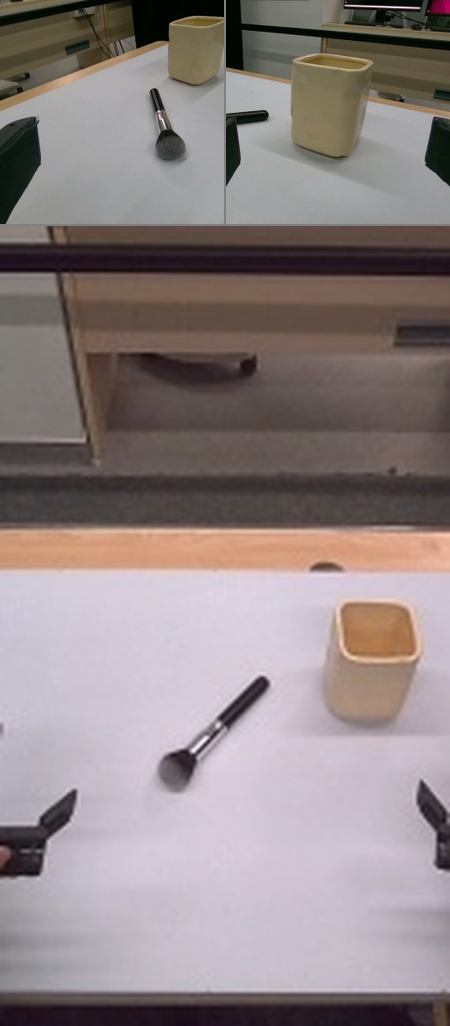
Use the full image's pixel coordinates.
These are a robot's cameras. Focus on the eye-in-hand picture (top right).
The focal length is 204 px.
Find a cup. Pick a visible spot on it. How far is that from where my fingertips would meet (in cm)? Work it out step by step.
Where the fingertips would meet: pixel (330, 123), depth ≈ 11.2 cm
Cup: pixel (330, 104), depth ≈ 21.2 cm
Forward = object depth − fingertip depth = 21.2 − 11.2 = 10.0 cm
Right of the fingertips ≈ 0.8 cm
Down from the fingertips ≈ -1.5 cm
Distance = √(forward² + right² + down²) = √(10.0² + 0.8² + (-1.5)²) = 10.1 cm
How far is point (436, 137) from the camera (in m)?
0.087
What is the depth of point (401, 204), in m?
0.186
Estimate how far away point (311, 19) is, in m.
1.411
